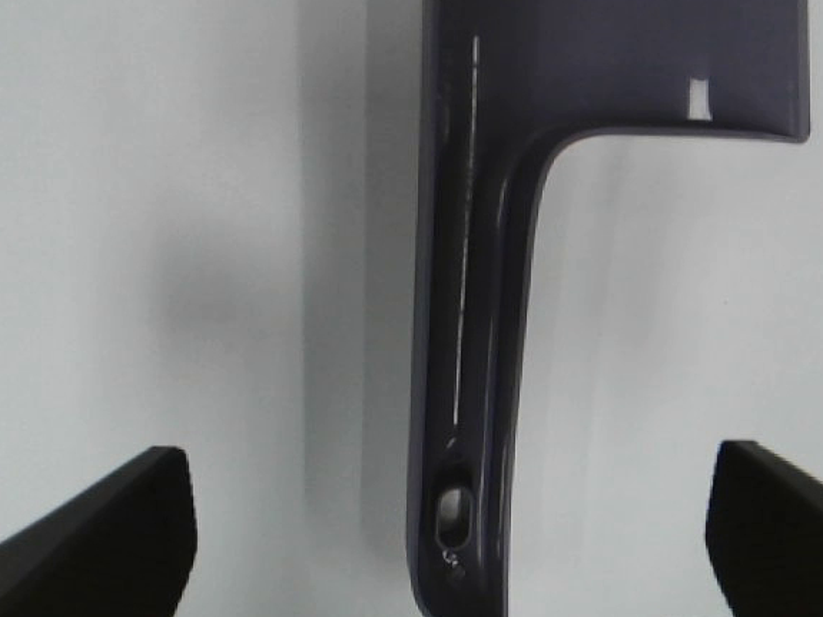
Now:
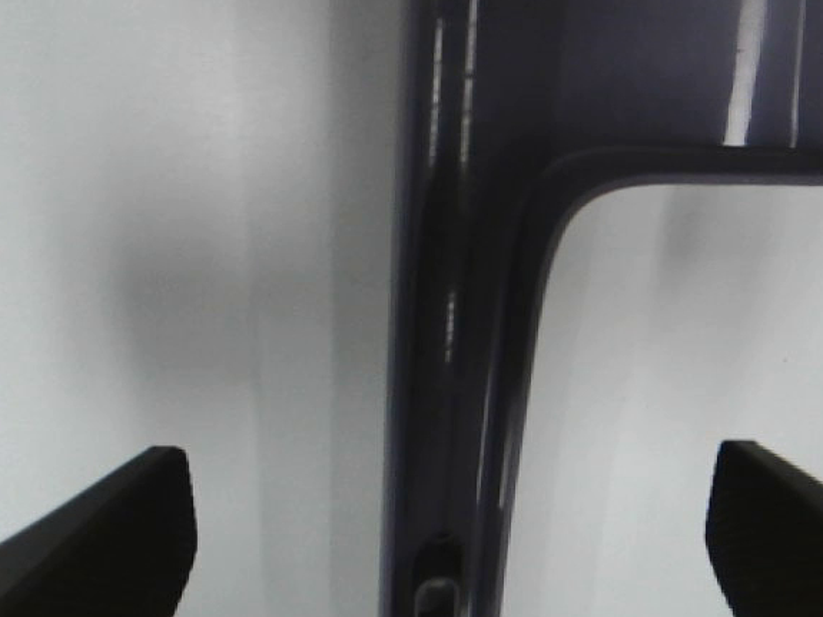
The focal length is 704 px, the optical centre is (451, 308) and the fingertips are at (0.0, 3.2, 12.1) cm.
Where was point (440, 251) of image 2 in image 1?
[451, 207]
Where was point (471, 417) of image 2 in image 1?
[475, 349]
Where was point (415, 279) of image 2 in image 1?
[430, 231]
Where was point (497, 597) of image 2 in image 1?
[502, 514]
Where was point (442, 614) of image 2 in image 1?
[458, 525]
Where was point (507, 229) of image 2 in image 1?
[504, 191]
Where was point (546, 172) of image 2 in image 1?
[529, 141]
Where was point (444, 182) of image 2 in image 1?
[456, 148]
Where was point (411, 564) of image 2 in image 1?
[430, 478]
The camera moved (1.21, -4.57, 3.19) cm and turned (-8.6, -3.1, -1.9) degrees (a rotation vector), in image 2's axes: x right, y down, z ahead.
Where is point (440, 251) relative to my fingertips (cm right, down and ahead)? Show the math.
Match in image 1: (451, 207)
Lens distortion: small
Without the rotation = (451, 207) rotated by (8.6, 3.1, 1.9) degrees = (495, 96)
Parallax in y = 96 − 251 = -155 px
Pixels from centre = 96 − 308 = -212 px
Depth = (focal length × move down − pixels from centre × move ahead) ÷ parallax = (704 × (-4.57) − (-212) × 3.19) ÷ (-155) = (-3217.28 − (-676.28)) ÷ (-155) = -2541 ÷ (-155) = 16.4 cm
Right of the camera = (x − centre x) × depth ÷ focal length = (440 − 451) × 16.4 ÷ 704 = -0.3 cm
Down from the camera = (y − centre y) × depth ÷ focal length = (251 − 308) × 16.4 ÷ 704 = -1.3 cm
From the fingertips = (right, down, depth) − fingertips = (-0.3, -1.3, 16.4) − (0.0, 3.2, 12.1) = (-0.3, -4.5, 4.3) cm
Would the fingertips close on that exact spot? no
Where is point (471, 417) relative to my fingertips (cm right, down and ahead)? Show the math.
Match in image 1: (475, 349)
Lens distortion: small
Without the rotation = (475, 349) rotated by (8.6, 3.1, 1.9) degrees = (514, 244)
Parallax in y = 244 − 417 = -173 px
Pixels from centre = 244 − 308 = -64 px
Depth = (focal length × move down − pixels from centre × move ahead) ÷ parallax = (704 × (-4.57) − (-64) × 3.19) ÷ (-173) = (-3217.28 − (-204.16)) ÷ (-173) = -3013.12 ÷ (-173) = 17.4 cm
Right of the camera = (x − centre x) × depth ÷ focal length = (471 − 451) × 17.4 ÷ 704 = 0.5 cm
Down from the camera = (y − centre y) × depth ÷ focal length = (417 − 308) × 17.4 ÷ 704 = 2.7 cm
From the fingertips = (right, down, depth) − fingertips = (0.5, 2.7, 17.4) − (0.0, 3.2, 12.1) = (0.5, -0.5, 5.3) cm
Would the fingertips close on that exact spot? no
